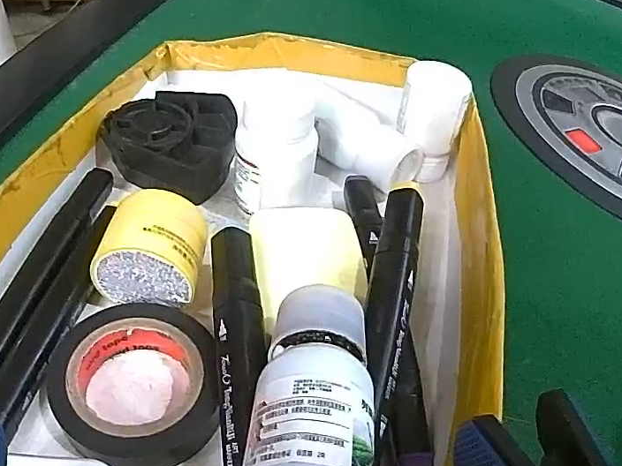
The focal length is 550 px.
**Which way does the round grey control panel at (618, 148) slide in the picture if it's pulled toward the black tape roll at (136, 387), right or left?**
left

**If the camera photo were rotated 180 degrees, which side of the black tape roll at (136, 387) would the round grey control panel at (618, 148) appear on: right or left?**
left

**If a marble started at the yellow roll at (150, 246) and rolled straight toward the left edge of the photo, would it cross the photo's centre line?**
no

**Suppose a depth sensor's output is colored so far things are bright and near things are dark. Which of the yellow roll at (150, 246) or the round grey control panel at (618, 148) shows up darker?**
the yellow roll

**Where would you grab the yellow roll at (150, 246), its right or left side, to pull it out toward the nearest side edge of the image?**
left

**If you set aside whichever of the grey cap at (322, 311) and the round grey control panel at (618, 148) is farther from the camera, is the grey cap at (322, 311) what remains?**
yes

